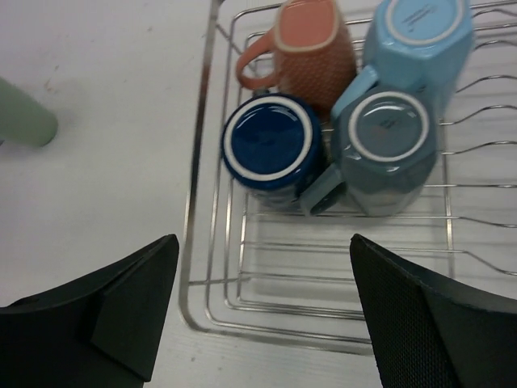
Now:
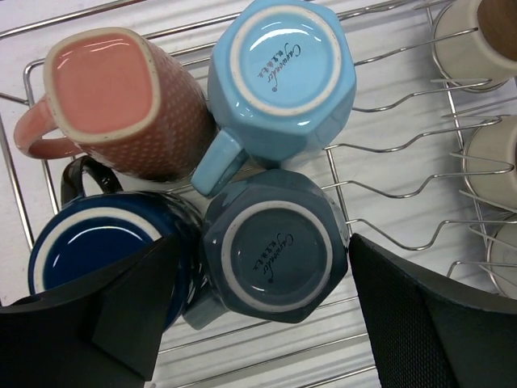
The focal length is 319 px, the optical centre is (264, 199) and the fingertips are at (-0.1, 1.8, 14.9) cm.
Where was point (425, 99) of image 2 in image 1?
out of view
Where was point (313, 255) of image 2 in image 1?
[412, 133]
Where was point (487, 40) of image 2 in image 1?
out of view
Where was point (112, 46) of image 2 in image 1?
[318, 2]
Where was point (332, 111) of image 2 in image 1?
[450, 46]
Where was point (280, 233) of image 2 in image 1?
[393, 117]
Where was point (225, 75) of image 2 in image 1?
[381, 20]
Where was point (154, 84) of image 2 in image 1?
[335, 22]
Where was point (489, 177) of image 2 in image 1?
out of view
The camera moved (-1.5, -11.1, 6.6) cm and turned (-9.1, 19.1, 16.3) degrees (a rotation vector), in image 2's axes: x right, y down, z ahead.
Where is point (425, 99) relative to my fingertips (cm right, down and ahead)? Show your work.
Match in image 1: out of view, so can't triangulate
Depth by eye: about 27.8 cm
Right of the camera = (x - centre x) * depth / focal length = (425 - 264) * 27.8 / 319 = 14.0 cm
Down from the camera = (y - centre y) * depth / focal length = (99 - 199) * 27.8 / 319 = -8.7 cm
From the fingertips = (right, down, depth) - fingertips = (14.0, -8.7, 27.8) - (-0.1, 1.8, 14.9) = (14.1, -10.5, 12.9) cm
If I closed now, would that point be between the fingertips? no
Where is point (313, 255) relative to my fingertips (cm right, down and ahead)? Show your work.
Match in image 1: (412, 133)
Lens distortion: small
Without the rotation = (412, 133) rotated by (9.1, -19.1, -16.3) degrees = (272, 62)
Disparity in y = 62 - 255 = -193 px
Pixels from centre = 62 - 199 = -137 px
Depth = (focal length * move down - pixels from centre * move ahead) / disparity = (319 * (-11.1) - (-137) * 6.6) / (-193) = (-3540.9 - (-904.2)) / (-193) = -2636.7 / (-193) = 13.7 cm
Right of the camera = (x - centre x) * depth / focal length = (313 - 264) * 13.7 / 319 = 2.1 cm
Down from the camera = (y - centre y) * depth / focal length = (255 - 199) * 13.7 / 319 = 2.4 cm
From the fingertips = (right, down, depth) - fingertips = (2.1, 2.4, 13.7) - (-0.1, 1.8, 14.9) = (2.2, 0.6, -1.2) cm
If I closed now, would that point be between the fingertips? maybe
